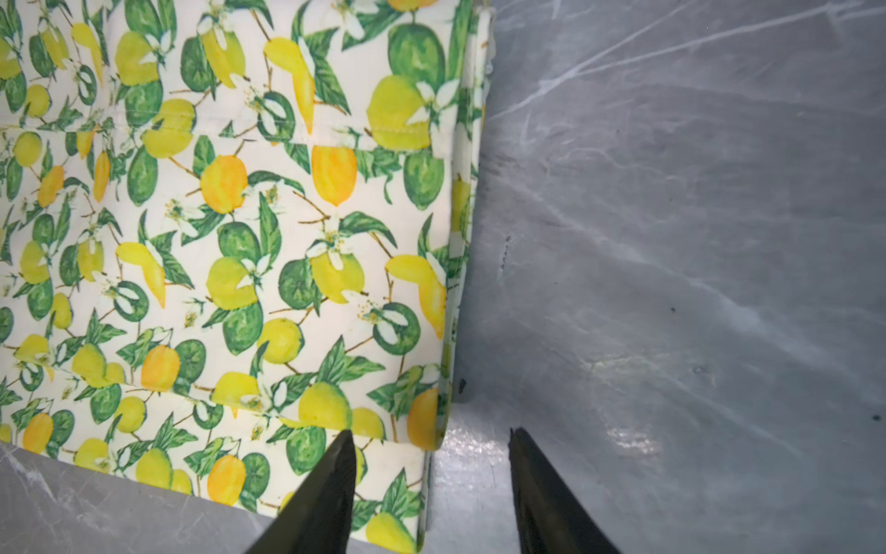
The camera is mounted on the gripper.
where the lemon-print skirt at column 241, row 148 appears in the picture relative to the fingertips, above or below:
above
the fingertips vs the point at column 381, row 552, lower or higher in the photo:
higher
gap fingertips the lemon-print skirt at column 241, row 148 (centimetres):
13.1
